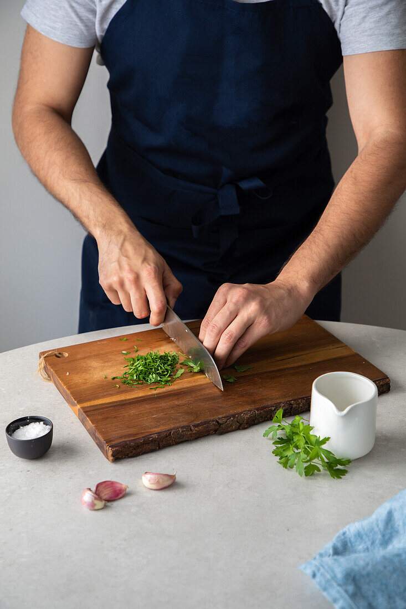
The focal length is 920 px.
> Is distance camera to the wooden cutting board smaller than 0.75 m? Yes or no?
No
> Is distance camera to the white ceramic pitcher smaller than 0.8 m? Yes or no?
No
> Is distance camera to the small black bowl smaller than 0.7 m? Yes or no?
No
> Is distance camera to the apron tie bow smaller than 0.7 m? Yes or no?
No
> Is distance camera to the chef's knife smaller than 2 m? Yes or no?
Yes
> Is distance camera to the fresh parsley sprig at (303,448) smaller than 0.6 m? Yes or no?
No
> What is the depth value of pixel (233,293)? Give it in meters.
~1.34 m
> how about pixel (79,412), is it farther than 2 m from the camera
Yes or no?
No
